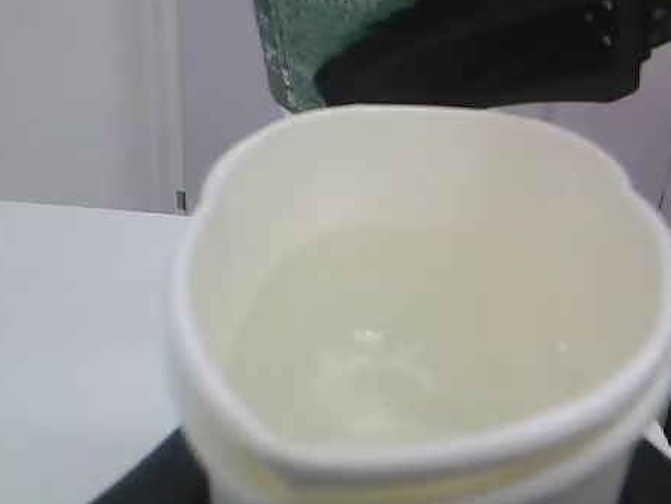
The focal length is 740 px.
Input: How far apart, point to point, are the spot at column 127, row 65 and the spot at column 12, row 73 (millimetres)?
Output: Estimated: 335 mm.
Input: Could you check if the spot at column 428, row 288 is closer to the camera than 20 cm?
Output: yes
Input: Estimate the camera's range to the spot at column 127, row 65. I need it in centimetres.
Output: The spot at column 127, row 65 sits about 122.0 cm away.
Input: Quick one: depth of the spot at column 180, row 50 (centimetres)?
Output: Estimated at 145.3 cm.
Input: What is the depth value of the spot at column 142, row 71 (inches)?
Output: 50.6 in or so.
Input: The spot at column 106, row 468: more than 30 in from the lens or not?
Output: no
